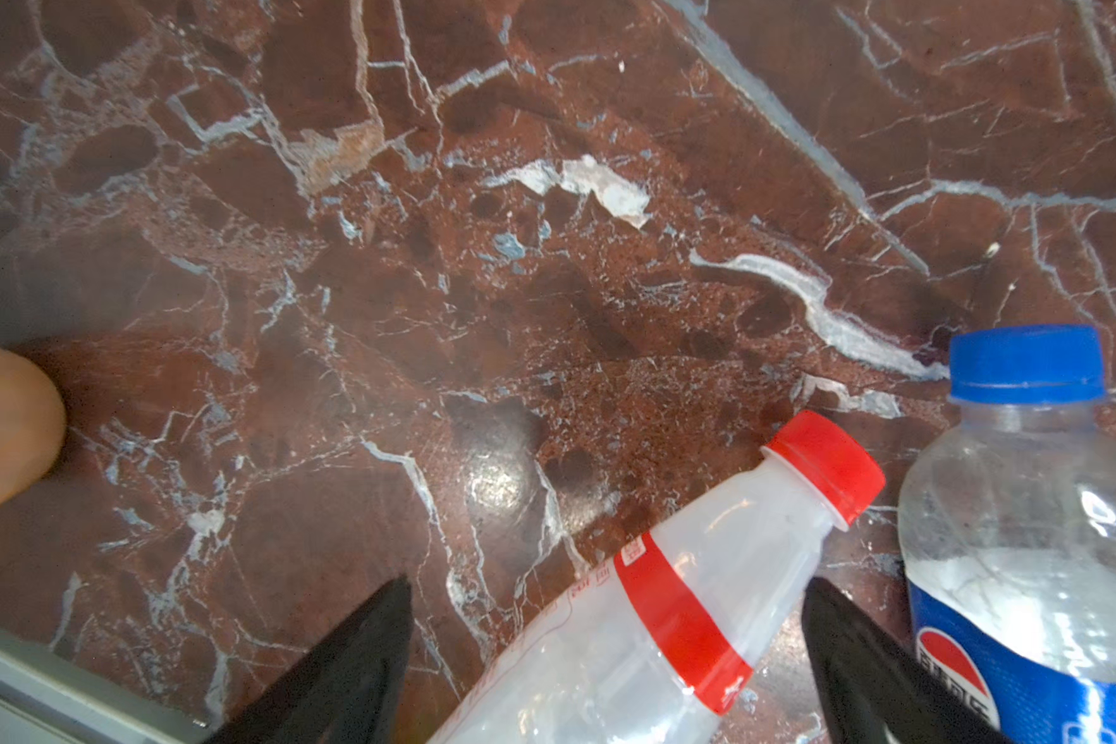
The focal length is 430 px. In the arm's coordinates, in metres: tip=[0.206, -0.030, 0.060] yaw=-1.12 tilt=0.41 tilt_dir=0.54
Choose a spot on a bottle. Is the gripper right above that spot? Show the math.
Bottle: at (634, 658)
Where the gripper would land: (606, 507)
Offset right in the picture: about 0.008 m
Offset up in the picture: about -0.023 m
Picture right, in the arm's axes = (cos(yaw), sin(yaw)) = (cos(-1.12), sin(-1.12)) = (0.436, -0.900)
Picture up, in the arm's axes = (-sin(yaw), cos(yaw)) = (0.900, 0.436)
Move = offset right * picture right + offset up * picture up = 0.008 * (0.436, -0.900) + (-0.023) * (0.900, 0.436) = (-0.017, -0.017) m
Target = tip + move = (0.206, -0.030) + (-0.017, -0.017) = (0.189, -0.047) m
Distance to move = sqrt((-0.017)^2 + (-0.017)^2) = 0.024 m
Lined up (within 0.02 m)? 0.024 >= 0.02, so no
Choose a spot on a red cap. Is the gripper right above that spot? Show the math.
Red cap: at (811, 442)
Where the gripper would land: (606, 507)
Offset right in the picture: about 0.060 m
Offset up in the picture: about 0.028 m
Picture right, in the arm's axes = (cos(yaw), sin(yaw)) = (cos(-1.12), sin(-1.12)) = (0.436, -0.900)
Picture up, in the arm's axes = (-sin(yaw), cos(yaw)) = (0.900, 0.436)
Move = offset right * picture right + offset up * picture up = 0.060 * (0.436, -0.900) + 0.028 * (0.900, 0.436) = (0.051, -0.042) m
Target = tip + move = (0.206, -0.030) + (0.051, -0.042) = (0.257, -0.072) m
Distance to move = sqrt(0.051^2 + (-0.042)^2) = 0.066 m
Lined up (within 0.02 m)? 0.066 >= 0.02, so no
